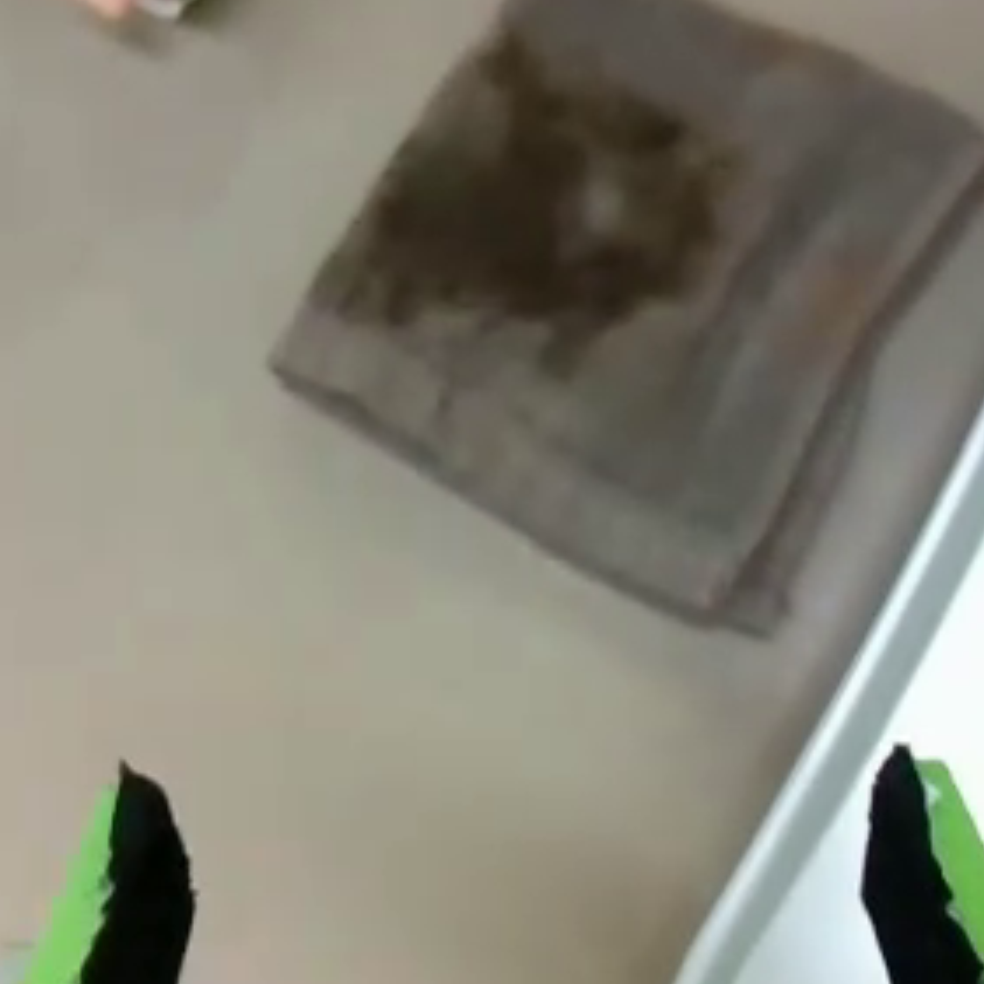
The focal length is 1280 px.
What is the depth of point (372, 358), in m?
0.356
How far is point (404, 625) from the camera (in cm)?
36.0
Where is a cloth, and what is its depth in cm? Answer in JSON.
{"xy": [607, 295], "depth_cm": 35.0}
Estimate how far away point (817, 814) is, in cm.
30.6
